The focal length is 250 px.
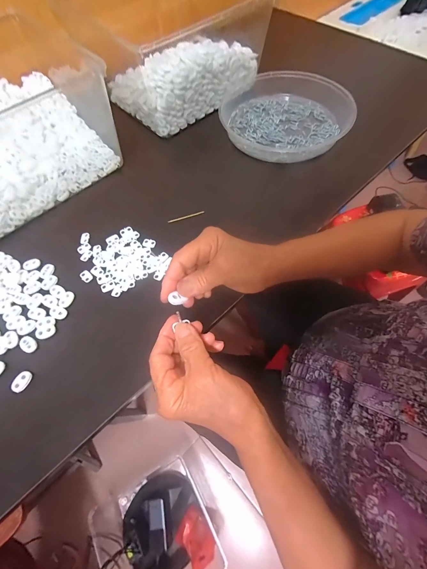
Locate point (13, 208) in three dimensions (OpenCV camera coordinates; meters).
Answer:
(-0.305, -0.115, 0.377)

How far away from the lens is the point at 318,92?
19.13 inches

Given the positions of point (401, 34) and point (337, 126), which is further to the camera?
point (401, 34)

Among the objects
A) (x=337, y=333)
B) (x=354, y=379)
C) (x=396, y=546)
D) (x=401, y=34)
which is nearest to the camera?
(x=396, y=546)

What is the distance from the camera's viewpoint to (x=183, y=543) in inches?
29.42

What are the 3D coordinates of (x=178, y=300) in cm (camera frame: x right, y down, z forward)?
(-3.6, 1.6, 25.0)

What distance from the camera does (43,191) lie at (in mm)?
397

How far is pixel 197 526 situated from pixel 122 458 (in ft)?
1.11

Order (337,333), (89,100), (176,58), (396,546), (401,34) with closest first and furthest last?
(396,546) → (337,333) → (176,58) → (89,100) → (401,34)

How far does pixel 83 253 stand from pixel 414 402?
41.7 cm

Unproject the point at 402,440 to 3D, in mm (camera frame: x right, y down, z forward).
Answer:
(161, 134, 211)

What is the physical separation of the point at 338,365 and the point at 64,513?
3.396 feet

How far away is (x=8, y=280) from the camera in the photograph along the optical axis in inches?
13.45

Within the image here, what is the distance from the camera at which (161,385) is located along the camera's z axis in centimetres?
20.5

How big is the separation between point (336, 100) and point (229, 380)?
54.9 centimetres

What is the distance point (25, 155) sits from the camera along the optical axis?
416 millimetres

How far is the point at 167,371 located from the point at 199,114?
0.49m

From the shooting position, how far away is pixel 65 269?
1.150 ft

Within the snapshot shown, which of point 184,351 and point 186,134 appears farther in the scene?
point 186,134

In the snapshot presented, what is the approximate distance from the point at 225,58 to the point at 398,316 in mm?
510

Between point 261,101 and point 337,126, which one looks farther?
point 261,101

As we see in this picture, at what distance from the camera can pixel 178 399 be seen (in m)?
0.20

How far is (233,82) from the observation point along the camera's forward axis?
0.48 meters
